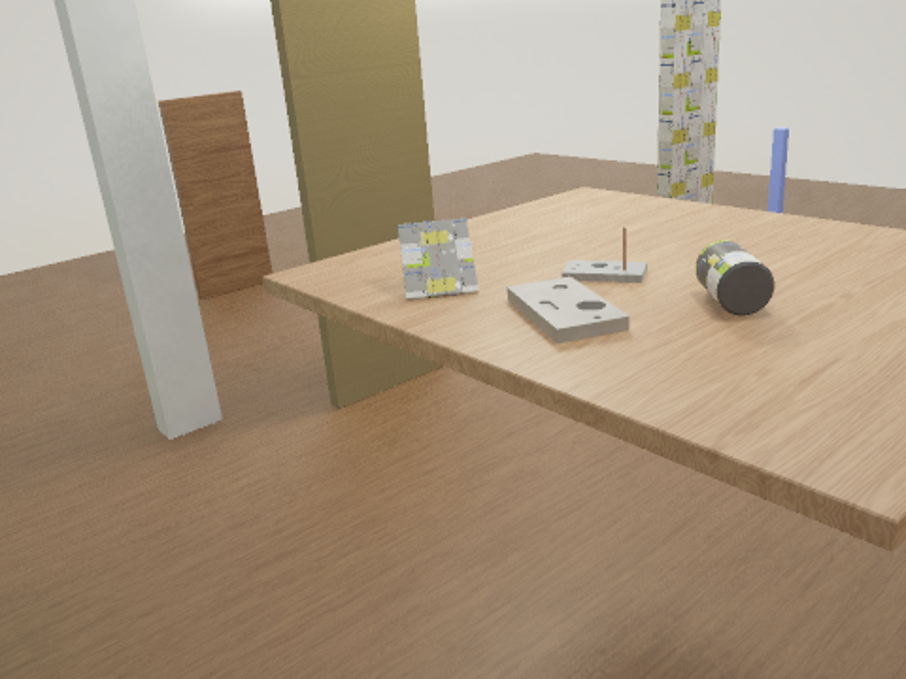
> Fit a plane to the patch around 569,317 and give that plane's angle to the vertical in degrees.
about 87 deg
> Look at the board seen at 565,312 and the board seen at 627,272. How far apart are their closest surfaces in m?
about 0.038 meters
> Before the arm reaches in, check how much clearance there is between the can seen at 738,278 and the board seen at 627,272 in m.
about 0.087 meters
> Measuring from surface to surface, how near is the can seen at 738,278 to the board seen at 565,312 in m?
about 0.119 meters
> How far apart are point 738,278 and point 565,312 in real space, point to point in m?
about 0.224 meters
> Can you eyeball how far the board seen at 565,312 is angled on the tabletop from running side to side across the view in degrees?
about 74 deg
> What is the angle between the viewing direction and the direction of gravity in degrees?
about 68 deg
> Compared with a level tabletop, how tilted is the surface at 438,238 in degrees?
about 39 deg
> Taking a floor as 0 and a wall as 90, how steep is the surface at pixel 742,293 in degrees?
about 90 deg
